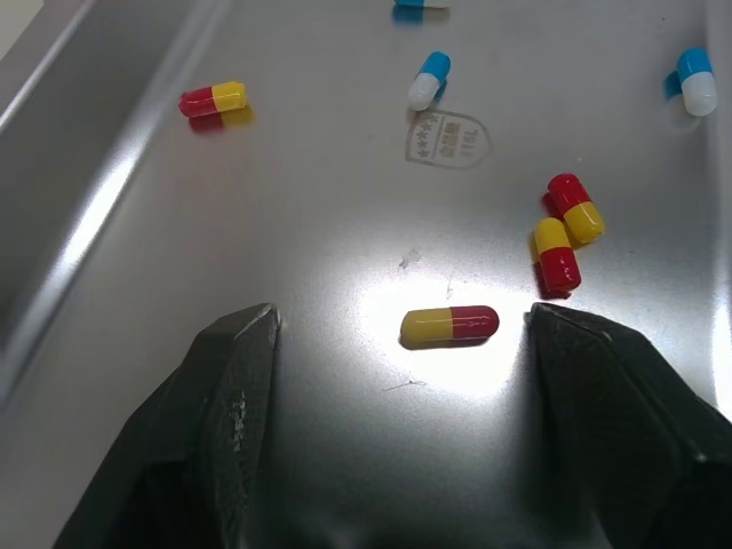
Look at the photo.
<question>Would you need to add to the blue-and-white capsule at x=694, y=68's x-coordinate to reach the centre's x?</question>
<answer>no</answer>
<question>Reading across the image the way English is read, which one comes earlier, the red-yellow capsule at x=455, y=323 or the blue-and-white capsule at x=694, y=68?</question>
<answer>the red-yellow capsule</answer>
